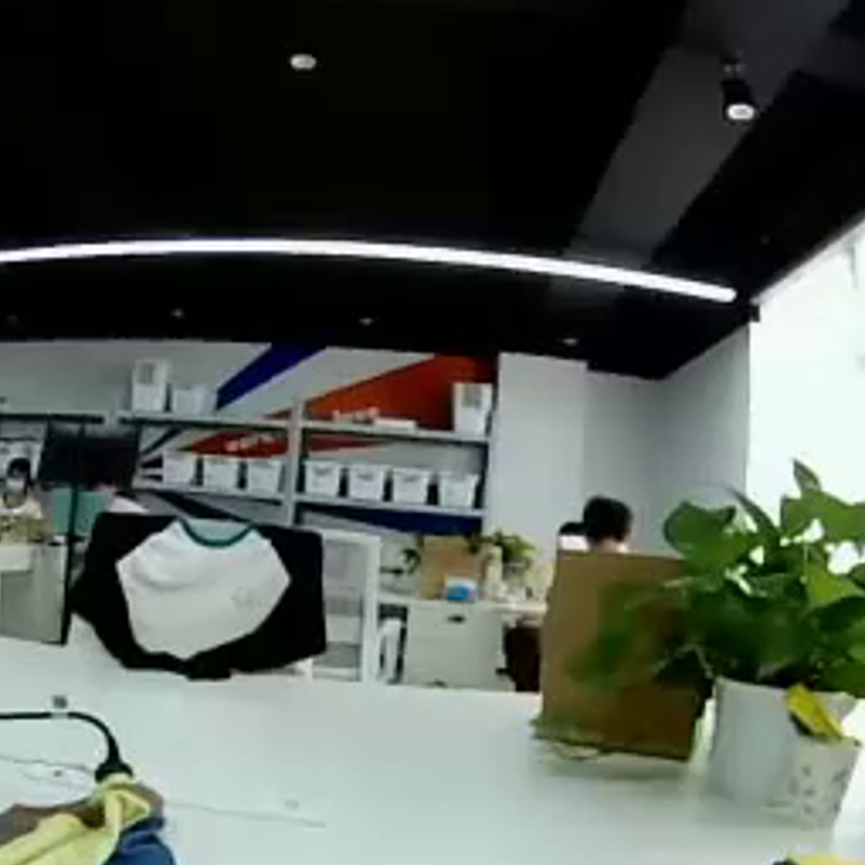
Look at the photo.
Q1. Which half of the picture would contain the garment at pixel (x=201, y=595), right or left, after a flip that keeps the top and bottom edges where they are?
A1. right

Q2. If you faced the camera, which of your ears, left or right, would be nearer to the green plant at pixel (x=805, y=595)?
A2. left

